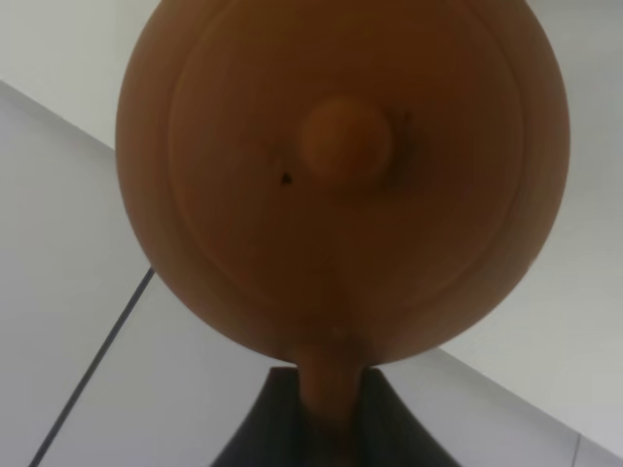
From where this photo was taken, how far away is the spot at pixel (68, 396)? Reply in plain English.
The spot at pixel (68, 396) has a depth from the camera of 36.0 centimetres.
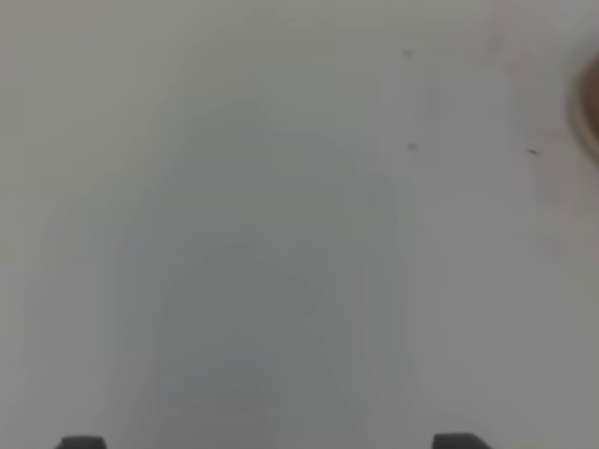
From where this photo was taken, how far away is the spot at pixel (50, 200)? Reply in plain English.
The spot at pixel (50, 200) has a depth from the camera of 36.7 centimetres.
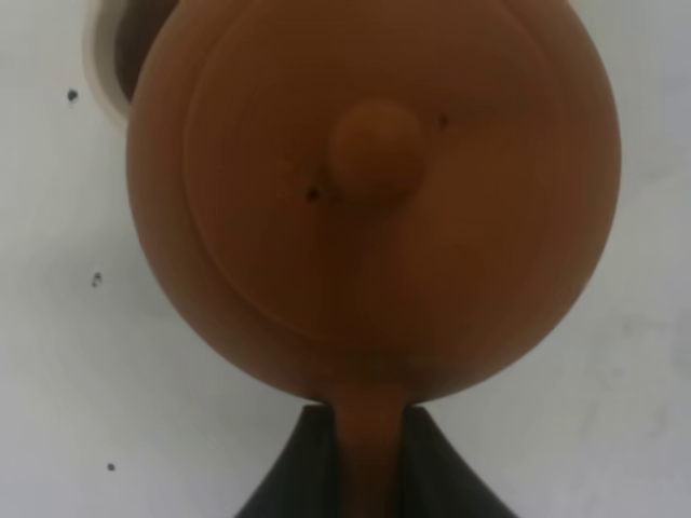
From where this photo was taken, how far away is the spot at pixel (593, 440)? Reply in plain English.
The spot at pixel (593, 440) has a depth from the camera of 22.9 centimetres.
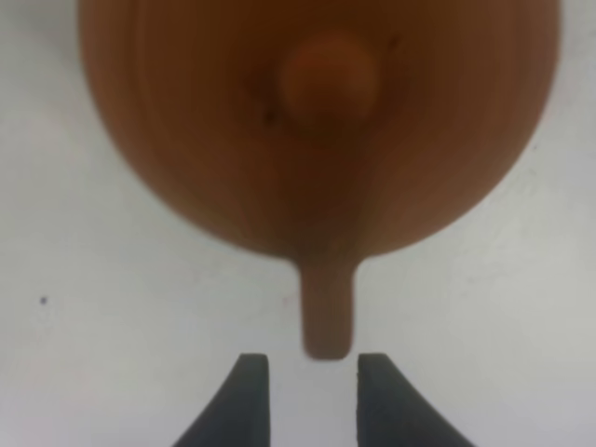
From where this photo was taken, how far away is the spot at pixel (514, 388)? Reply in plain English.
The spot at pixel (514, 388) has a depth from the camera of 20.3 centimetres.
